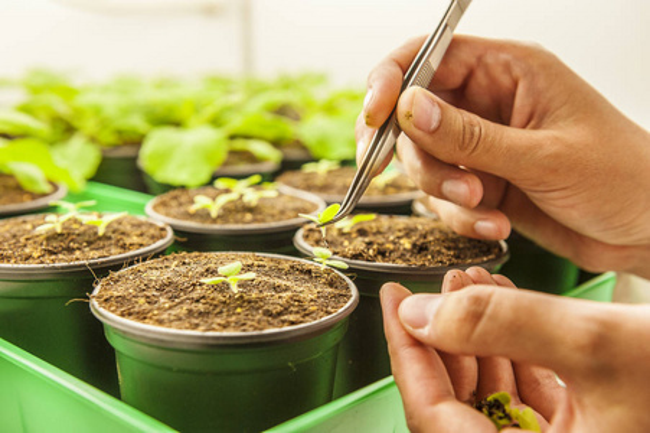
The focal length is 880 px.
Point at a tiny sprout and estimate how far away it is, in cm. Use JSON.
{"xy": [62, 218], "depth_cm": 43.9}
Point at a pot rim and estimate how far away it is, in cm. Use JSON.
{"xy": [215, 335], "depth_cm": 33.1}
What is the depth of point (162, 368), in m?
0.341
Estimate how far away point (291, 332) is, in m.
0.338
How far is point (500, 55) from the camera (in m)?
0.451
